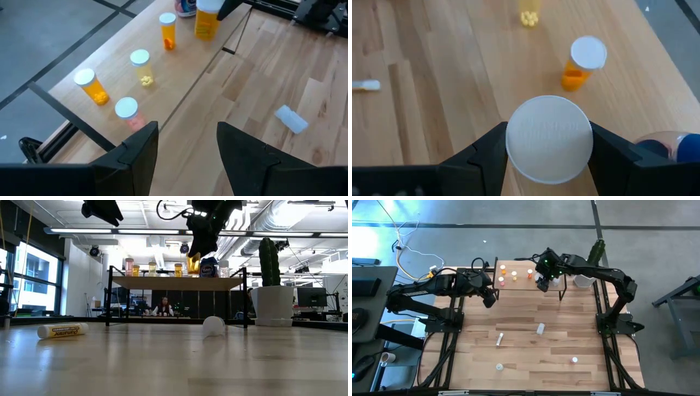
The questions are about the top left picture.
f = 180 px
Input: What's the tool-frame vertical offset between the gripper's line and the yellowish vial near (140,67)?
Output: up 1.3 centimeters
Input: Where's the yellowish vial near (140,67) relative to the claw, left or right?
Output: left
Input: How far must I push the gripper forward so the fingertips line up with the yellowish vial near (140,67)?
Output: about 14.9 centimeters
